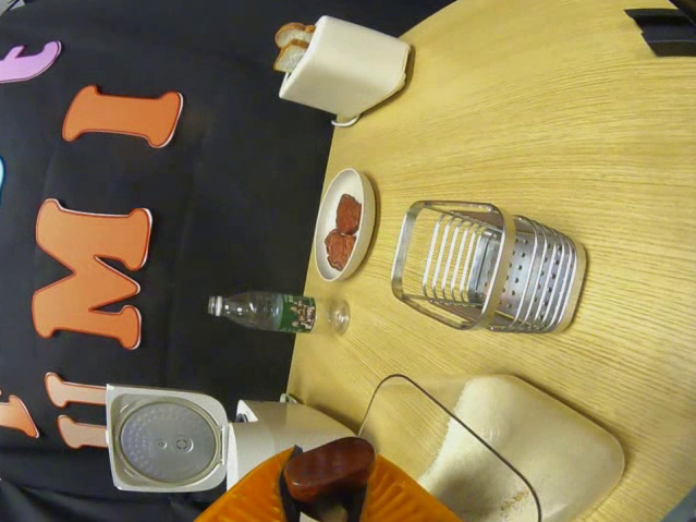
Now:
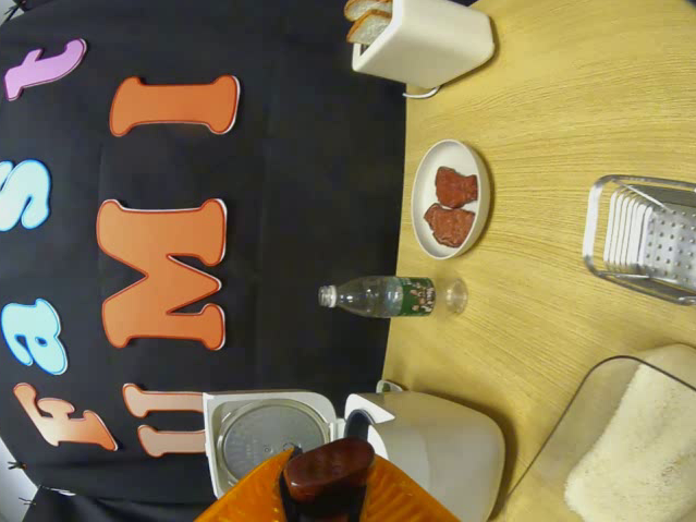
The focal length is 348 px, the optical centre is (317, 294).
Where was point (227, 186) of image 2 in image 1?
[155, 197]
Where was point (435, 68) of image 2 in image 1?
[349, 97]
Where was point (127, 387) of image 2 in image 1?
[49, 376]
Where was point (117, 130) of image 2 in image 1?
[68, 135]
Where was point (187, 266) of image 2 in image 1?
[111, 268]
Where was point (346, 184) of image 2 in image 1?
[265, 204]
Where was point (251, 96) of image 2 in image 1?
[191, 113]
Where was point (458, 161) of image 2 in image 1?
[355, 189]
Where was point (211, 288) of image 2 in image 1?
[131, 290]
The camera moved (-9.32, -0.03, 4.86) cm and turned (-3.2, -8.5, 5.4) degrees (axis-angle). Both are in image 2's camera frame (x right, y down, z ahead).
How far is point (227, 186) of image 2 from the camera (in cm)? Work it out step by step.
Same point in image 1: (155, 197)
Lens distortion: too large to triangulate
Depth by eye ≈ 68.2 cm
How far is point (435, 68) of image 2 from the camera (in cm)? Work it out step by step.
Same point in image 1: (349, 97)
Lens distortion: too large to triangulate
Depth by eye ≈ 37.7 cm
